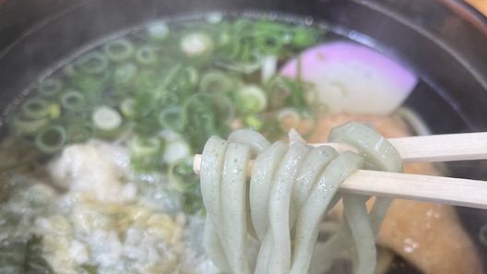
Between the chopped green onion @ (27, 125) and the surface at (234, 179), the greater distance from the camera belongs to the chopped green onion @ (27, 125).
The fried tofu piece is at a depth of 270 millimeters.
Depth-wise, the surface at (46, 59) exceeds the surface at (298, 197) by 71 millimeters.
In camera coordinates, the surface at (116, 144) has a depth of 280 millimeters.
